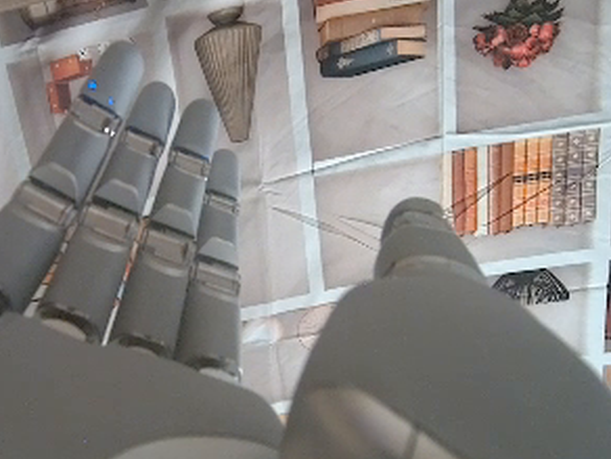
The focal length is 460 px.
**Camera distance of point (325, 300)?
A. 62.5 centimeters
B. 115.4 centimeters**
A. 62.5 centimeters

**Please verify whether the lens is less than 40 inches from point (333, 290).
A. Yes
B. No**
A. Yes

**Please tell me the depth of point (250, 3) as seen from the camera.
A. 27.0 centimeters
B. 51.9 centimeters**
B. 51.9 centimeters

